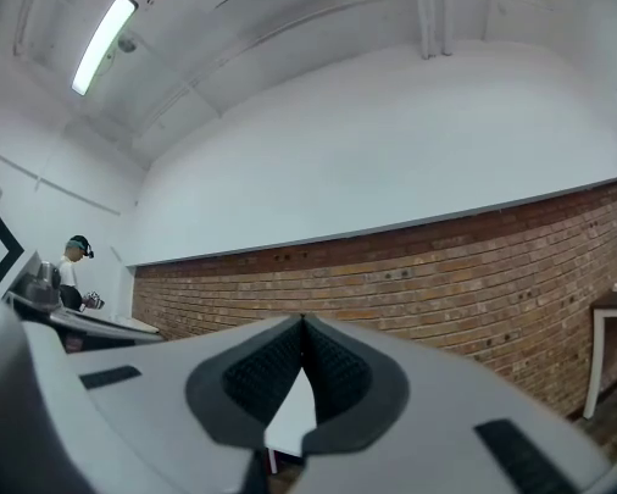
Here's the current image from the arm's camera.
Prompt: Say the depth of the surface at x=276, y=154. [m] Leave out the unit.
Response: 1.22

Prompt: Which one's nearer, the surface at x=231, y=188 or the surface at x=181, y=261?
Response: surface at x=231, y=188

Prompt: I'd like the distance from the camera to the surface at x=273, y=284. [m] Leave out the unit.
Response: 1.15

Prompt: When you look at this picture and think about how far things are from the camera, which would you say is nearer, the surface at x=309, y=290 or the surface at x=209, y=236?
Response: surface at x=309, y=290

Prompt: Please report the distance between the lens and the surface at x=274, y=107. [m] Leave out the unit.
Response: 1.38

